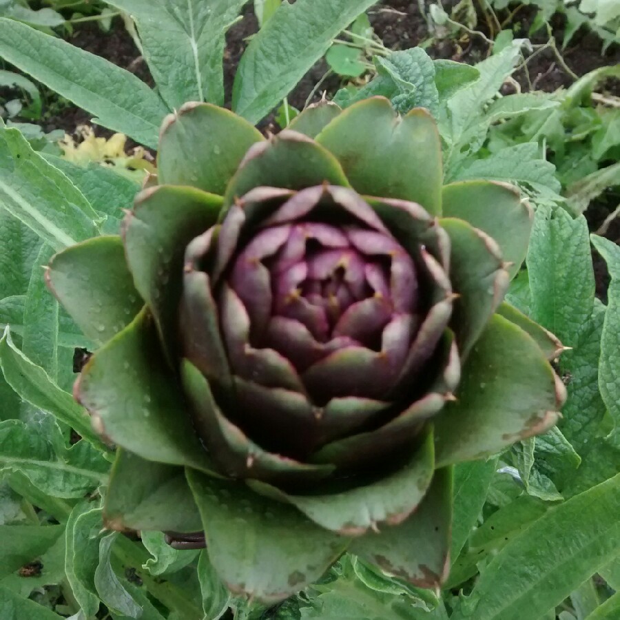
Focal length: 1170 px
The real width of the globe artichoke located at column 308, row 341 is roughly 5 inches.
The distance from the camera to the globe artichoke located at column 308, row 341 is 11 inches.
